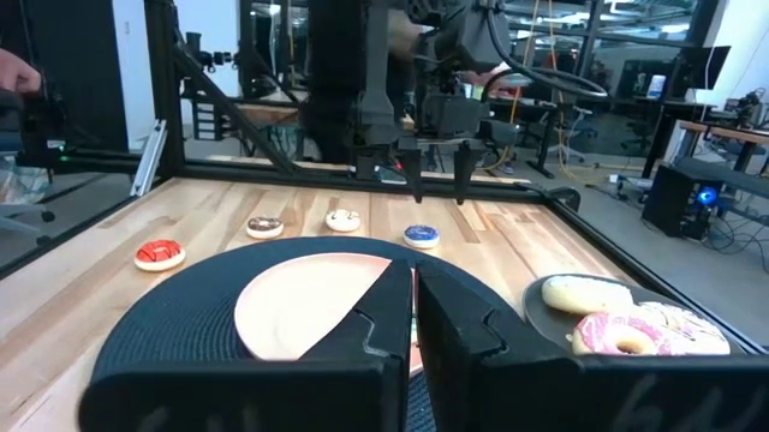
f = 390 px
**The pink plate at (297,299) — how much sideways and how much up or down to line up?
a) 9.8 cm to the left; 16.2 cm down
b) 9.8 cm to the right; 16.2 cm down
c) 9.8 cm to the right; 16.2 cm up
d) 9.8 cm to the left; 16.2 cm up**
a

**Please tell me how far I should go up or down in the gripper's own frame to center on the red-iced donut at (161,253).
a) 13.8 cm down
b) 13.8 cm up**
a

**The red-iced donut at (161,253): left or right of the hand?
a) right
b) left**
b

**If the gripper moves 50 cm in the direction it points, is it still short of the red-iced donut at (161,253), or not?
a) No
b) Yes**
a

